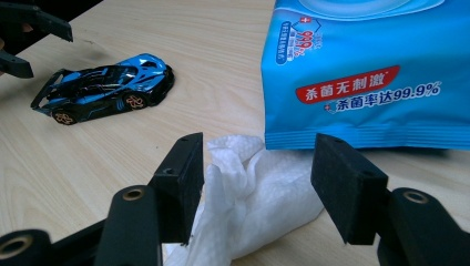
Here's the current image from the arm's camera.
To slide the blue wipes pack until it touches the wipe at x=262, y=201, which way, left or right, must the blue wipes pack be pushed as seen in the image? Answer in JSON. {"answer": "left"}
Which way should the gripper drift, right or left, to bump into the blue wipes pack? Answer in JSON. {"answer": "right"}
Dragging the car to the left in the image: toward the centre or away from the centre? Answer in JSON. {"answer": "away from the centre"}
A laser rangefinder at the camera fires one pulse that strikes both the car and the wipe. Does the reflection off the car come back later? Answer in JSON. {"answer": "yes"}
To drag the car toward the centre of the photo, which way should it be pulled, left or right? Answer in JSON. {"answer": "right"}
